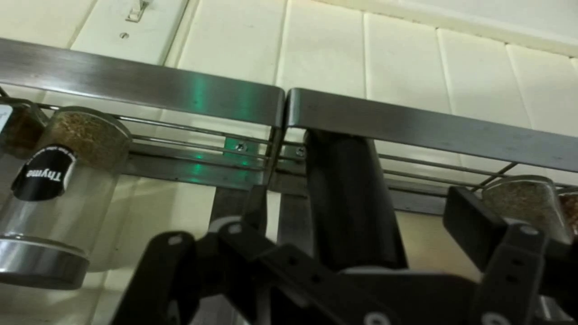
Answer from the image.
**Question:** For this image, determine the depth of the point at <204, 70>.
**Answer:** 10.9 inches.

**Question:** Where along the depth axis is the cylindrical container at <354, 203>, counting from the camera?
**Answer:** 5.6 inches.

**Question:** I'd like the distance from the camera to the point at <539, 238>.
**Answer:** 4.4 inches.

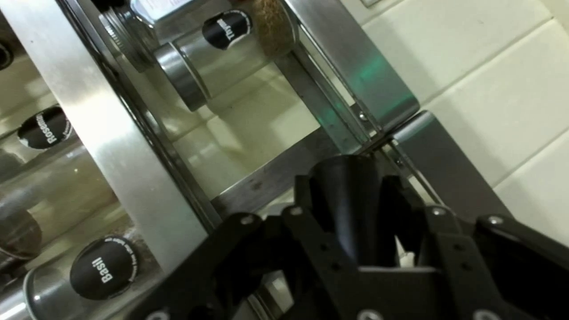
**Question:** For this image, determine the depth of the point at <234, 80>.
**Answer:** 8.6 inches.

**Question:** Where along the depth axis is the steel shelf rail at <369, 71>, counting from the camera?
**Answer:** 6.6 inches.

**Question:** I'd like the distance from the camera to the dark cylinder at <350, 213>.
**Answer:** 5.6 inches.

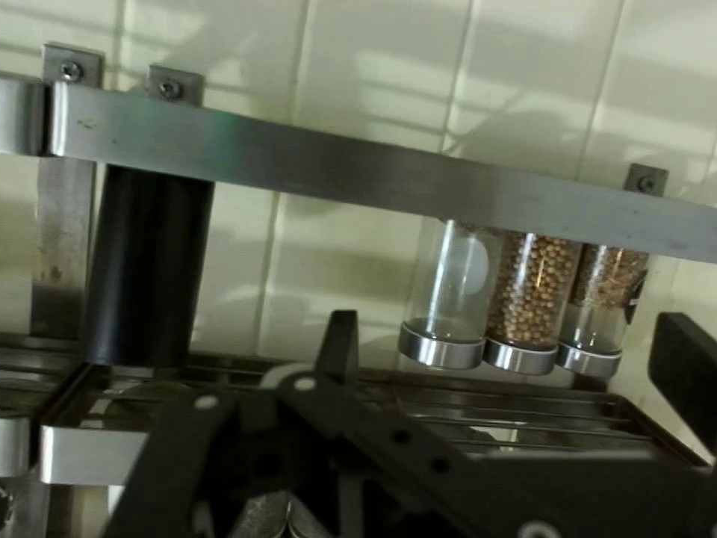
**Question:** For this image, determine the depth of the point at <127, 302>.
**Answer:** 8.2 inches.

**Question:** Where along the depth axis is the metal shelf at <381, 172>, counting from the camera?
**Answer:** 8.3 inches.

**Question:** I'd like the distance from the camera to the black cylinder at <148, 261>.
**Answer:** 8.2 inches.

